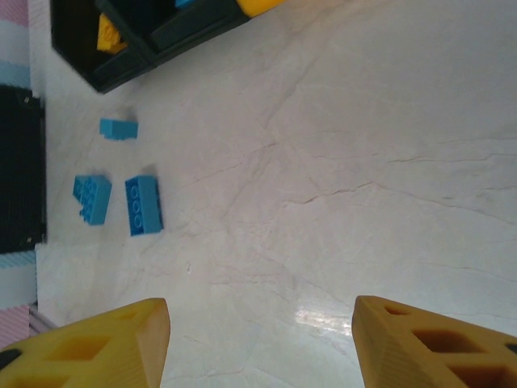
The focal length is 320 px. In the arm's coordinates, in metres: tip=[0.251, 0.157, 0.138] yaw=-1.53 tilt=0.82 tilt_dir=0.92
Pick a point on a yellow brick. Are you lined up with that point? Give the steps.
Yellow brick: pixel (109, 36)
Where the gripper would land if it went straight down: (394, 255)
Gap right in the image ≈ -0.276 m
Gap up in the image ≈ 0.214 m
Image right, in the arm's axes = (cos(yaw), sin(yaw)) = (cos(-1.53), sin(-1.53)) = (0.041, -0.999)
Image up, in the arm's axes = (-sin(yaw), cos(yaw)) = (0.999, 0.041)
Move = gap right × image right + gap up × image up = -0.276 × (0.041, -0.999) + 0.214 × (0.999, 0.041) = (0.202, 0.284) m
Goal = tip + move = (0.251, 0.157) + (0.202, 0.284) = (0.453, 0.441) m
Distance to move = √(0.202² + 0.284²) = 0.349 m
Lined up (within 0.02 m)? 0.349 ≥ 0.02, so no
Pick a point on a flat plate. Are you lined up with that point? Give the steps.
Flat plate: pixel (93, 198)
Where the gripper would land if it went straight down: (394, 255)
Gap right in the image ≈ -0.375 m
Gap up in the image ≈ 0.041 m
Image right, in the arm's axes = (cos(yaw), sin(yaw)) = (cos(-1.53), sin(-1.53)) = (0.041, -0.999)
Image up, in the arm's axes = (-sin(yaw), cos(yaw)) = (0.999, 0.041)
Move = gap right × image right + gap up × image up = -0.375 × (0.041, -0.999) + 0.041 × (0.999, 0.041) = (0.026, 0.376) m
Goal = tip + move = (0.251, 0.157) + (0.026, 0.376) = (0.277, 0.533) m
Distance to move = √(0.026² + 0.376²) = 0.377 m
Lined up (within 0.02 m)? 0.377 ≥ 0.02, so no
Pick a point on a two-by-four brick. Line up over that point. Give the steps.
Two-by-four brick: pixel (144, 204)
Where the gripper would land if it went straight down: (394, 255)
Gap right in the image ≈ -0.246 m
Gap up in the image ≈ 0.032 m
Image right, in the arm's axes = (cos(yaw), sin(yaw)) = (cos(-1.53), sin(-1.53)) = (0.041, -0.999)
Image up, in the arm's axes = (-sin(yaw), cos(yaw)) = (0.999, 0.041)
Move = gap right × image right + gap up × image up = -0.246 × (0.041, -0.999) + 0.032 × (0.999, 0.041) = (0.022, 0.247) m
Goal = tip + move = (0.251, 0.157) + (0.022, 0.247) = (0.273, 0.404) m
Distance to move = √(0.022² + 0.247²) = 0.248 m
Lined up before moving (within 0.02 m)? 0.248 ≥ 0.02, so no
